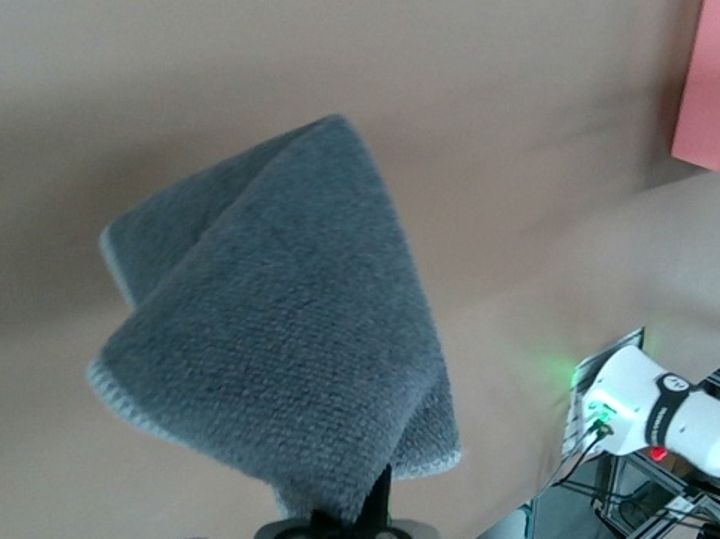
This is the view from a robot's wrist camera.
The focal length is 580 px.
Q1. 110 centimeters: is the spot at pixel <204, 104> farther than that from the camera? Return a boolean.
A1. false

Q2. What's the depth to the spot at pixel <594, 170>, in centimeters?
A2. 78.6 centimeters

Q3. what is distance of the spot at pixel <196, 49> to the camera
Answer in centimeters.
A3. 45.7 centimeters

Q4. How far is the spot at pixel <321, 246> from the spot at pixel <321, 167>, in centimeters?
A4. 2.7 centimeters

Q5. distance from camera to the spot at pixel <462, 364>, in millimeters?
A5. 785 millimeters

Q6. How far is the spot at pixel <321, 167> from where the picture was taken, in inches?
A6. 6.4 inches

